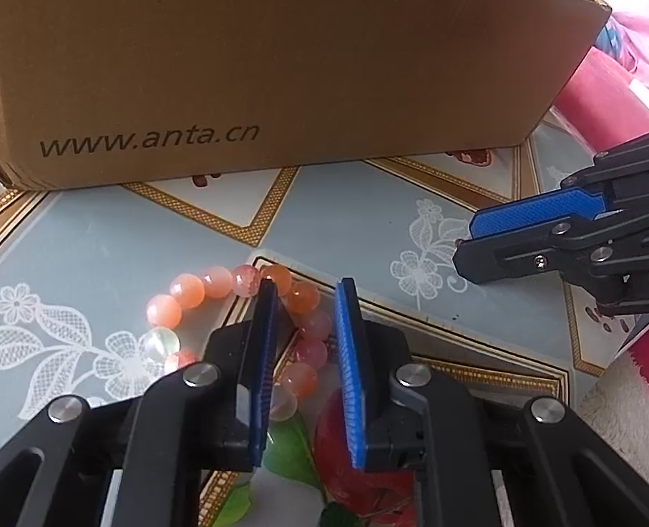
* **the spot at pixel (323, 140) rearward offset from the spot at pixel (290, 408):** 5.7 centimetres
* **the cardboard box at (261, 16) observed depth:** 10.9 centimetres
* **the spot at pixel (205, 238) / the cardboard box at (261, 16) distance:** 7.4 centimetres
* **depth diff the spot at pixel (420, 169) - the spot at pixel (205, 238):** 6.7 centimetres
